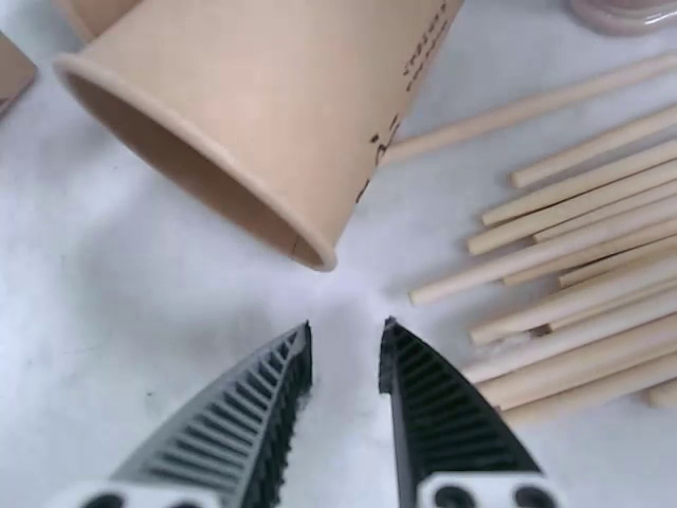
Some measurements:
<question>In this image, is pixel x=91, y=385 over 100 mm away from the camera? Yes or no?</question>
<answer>yes</answer>
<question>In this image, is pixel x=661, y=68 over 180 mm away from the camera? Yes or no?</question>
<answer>no</answer>
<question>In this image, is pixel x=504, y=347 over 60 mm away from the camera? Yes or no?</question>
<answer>yes</answer>
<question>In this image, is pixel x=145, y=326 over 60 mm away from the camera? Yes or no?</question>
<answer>yes</answer>
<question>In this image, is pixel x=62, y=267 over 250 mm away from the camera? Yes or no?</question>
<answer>no</answer>
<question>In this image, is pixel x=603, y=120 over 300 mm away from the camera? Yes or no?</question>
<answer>no</answer>
